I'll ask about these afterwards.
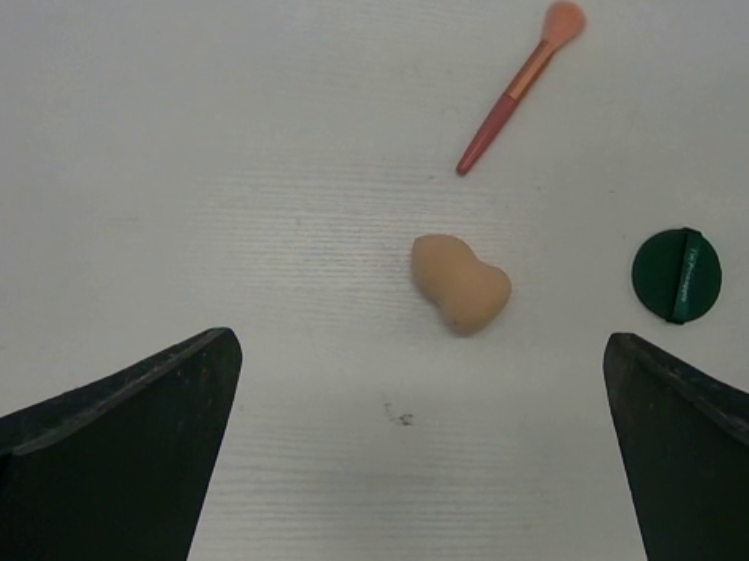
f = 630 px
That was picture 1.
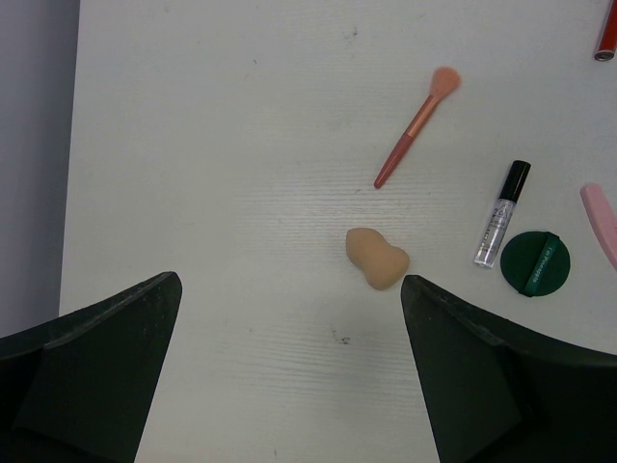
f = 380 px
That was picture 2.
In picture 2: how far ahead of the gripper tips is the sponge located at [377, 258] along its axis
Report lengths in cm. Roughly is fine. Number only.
9
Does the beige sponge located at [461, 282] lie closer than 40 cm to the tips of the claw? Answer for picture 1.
Yep.
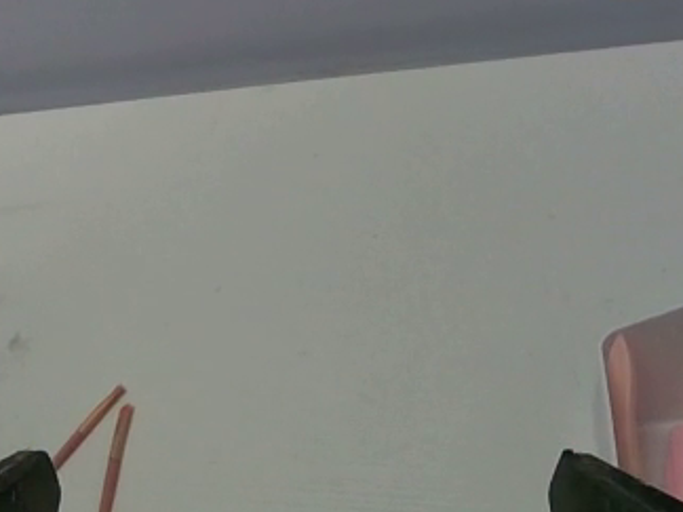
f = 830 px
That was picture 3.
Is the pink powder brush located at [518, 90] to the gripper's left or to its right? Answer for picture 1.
right
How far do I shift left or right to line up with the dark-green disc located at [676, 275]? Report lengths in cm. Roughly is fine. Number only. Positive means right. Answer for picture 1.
+13
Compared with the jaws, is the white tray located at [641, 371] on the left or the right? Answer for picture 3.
right
